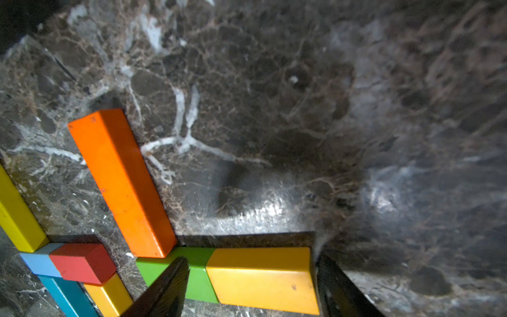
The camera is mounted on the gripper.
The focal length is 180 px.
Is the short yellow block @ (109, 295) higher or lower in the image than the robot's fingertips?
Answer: lower
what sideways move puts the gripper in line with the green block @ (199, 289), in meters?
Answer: left: 0.03 meters
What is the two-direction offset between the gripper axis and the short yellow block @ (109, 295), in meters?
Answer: left: 0.13 meters, then down: 0.09 meters
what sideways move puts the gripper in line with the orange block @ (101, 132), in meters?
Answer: left: 0.08 meters
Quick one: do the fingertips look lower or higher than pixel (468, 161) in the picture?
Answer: lower
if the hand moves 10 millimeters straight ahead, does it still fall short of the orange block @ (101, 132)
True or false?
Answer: true
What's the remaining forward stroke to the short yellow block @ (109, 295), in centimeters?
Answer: around 3 centimeters
